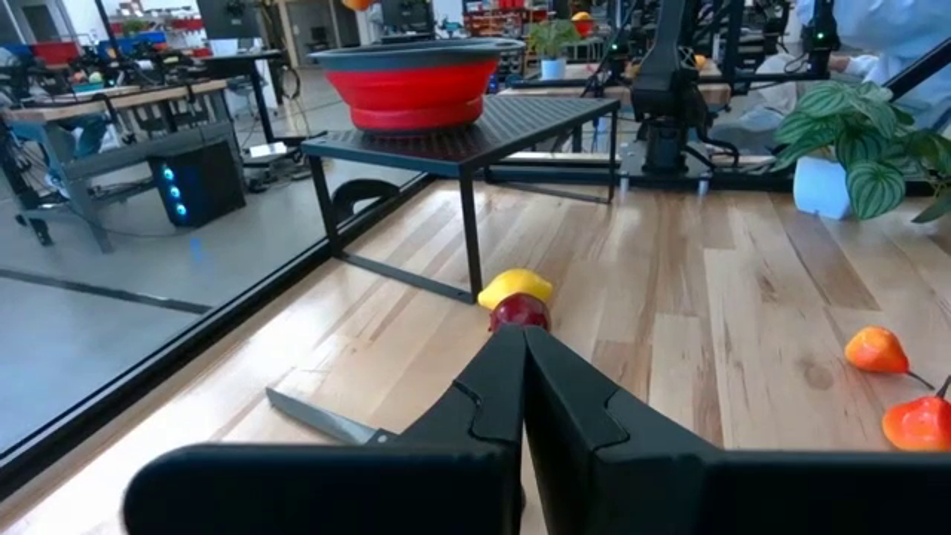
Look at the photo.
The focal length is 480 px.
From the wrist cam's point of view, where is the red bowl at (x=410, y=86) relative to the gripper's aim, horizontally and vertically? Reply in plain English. It needs 73 mm to the left and 64 mm up.
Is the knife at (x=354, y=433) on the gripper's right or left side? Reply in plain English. left
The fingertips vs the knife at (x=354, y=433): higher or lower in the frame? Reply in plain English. In the frame, the fingertips appear higher than the knife at (x=354, y=433).
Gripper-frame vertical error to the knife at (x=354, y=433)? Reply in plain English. Move 150 mm down.
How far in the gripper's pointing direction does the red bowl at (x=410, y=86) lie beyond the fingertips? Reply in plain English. The red bowl at (x=410, y=86) is 370 mm ahead.
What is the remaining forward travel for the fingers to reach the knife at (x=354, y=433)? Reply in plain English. The knife at (x=354, y=433): 160 mm.
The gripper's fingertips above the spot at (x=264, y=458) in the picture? Yes.
